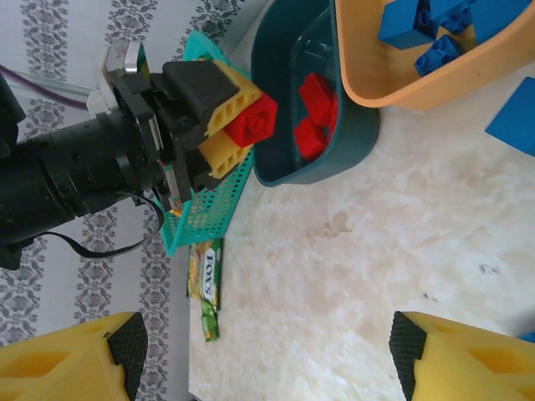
jaw tips to the red lego @ x=253, y=125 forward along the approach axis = 7.4 inches
jaw alignment to the small blue lego @ x=445, y=49 = 5.6 inches right / 2.8 inches up
gripper line-up move for the red lego @ x=253, y=125 = 0.4 inches left / 0.6 inches up
distance from camera to the small blue lego @ x=445, y=49 = 10.2 inches
fingertip plane to the studded blue brick @ x=407, y=27 = 9.6 inches
the orange container @ x=379, y=75 from gripper fingertips = 11.3 inches
Camera frame vertical offset sign from the gripper's centerline for the studded blue brick @ x=407, y=27 = Up
